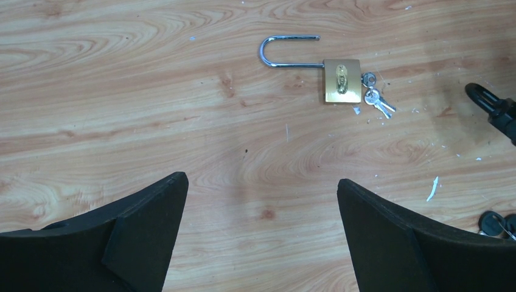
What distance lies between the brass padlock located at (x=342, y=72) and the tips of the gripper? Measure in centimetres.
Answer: about 23.0 centimetres
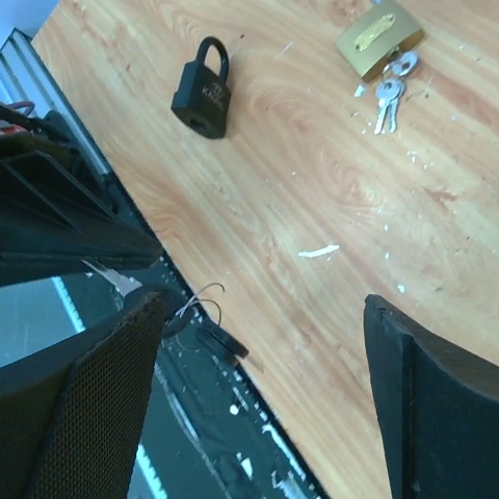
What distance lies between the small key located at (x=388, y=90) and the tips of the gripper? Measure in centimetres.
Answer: about 26.1 centimetres
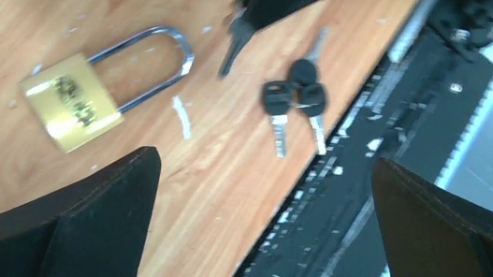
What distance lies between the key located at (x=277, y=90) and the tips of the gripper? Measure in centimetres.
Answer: about 19.2 centimetres
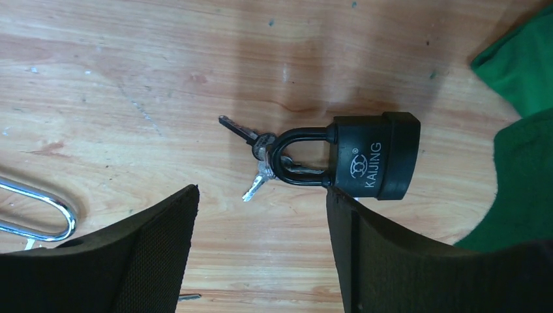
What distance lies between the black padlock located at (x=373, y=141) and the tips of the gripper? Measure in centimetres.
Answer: about 7.2 centimetres
